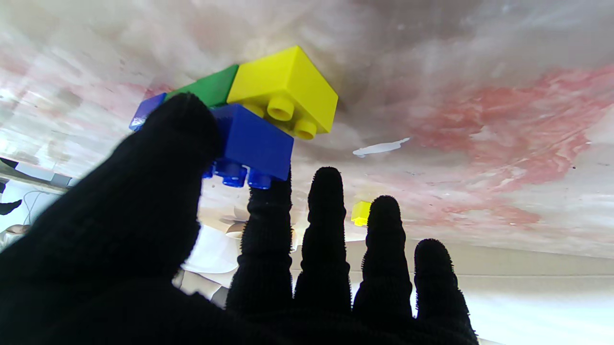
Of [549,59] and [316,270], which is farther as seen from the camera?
[316,270]

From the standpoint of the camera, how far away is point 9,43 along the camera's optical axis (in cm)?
12.9

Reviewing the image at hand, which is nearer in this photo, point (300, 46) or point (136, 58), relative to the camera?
point (300, 46)

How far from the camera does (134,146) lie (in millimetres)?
62

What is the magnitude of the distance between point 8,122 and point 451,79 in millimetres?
399

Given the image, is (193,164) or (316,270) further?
(316,270)

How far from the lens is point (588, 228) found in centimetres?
23.1

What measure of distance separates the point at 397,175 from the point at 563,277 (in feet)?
0.995

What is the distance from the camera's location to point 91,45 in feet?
0.388

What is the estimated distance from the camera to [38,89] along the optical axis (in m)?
0.174

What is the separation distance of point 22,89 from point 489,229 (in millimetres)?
444

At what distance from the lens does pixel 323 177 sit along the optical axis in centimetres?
14.8

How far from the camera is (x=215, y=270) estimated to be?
0.742 meters

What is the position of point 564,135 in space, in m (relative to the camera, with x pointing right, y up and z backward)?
(0.114, 0.019, -0.116)

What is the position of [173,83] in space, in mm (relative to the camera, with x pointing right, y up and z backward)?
(-72, 49, -136)

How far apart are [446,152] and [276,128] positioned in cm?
10.0

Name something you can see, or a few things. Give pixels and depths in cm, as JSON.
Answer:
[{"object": "small blue brick", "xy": [251, 141], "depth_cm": 10.4}]

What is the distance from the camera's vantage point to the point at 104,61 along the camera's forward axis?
0.128 meters
